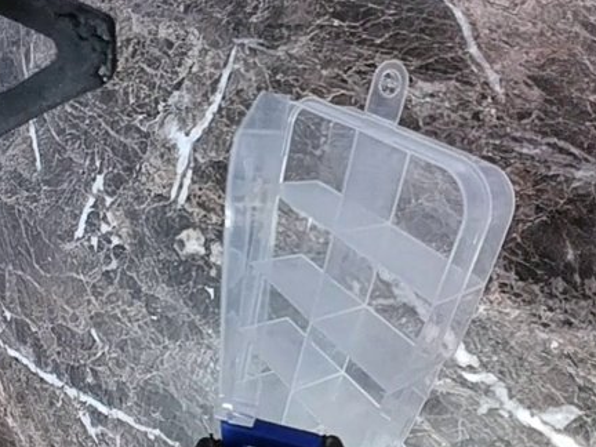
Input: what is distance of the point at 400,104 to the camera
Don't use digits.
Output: six inches
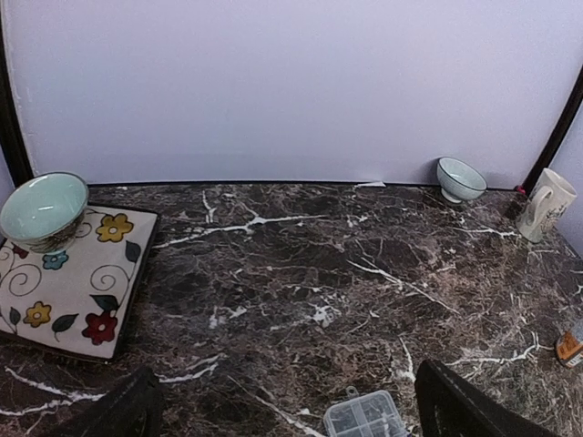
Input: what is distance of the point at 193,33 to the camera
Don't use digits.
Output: fourteen inches
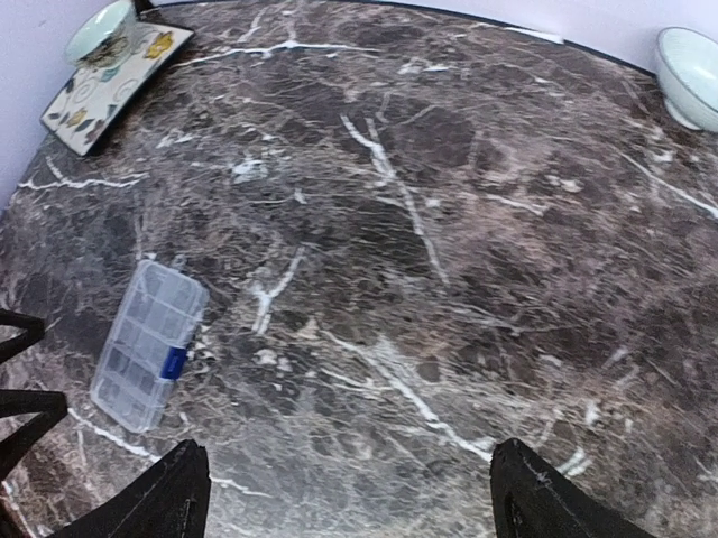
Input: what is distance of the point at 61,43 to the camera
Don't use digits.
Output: seventeen inches
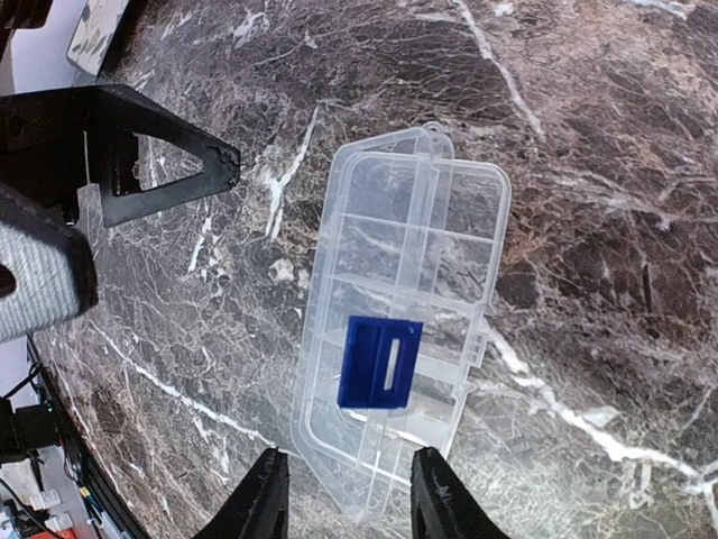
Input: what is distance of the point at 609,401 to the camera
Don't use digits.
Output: four inches
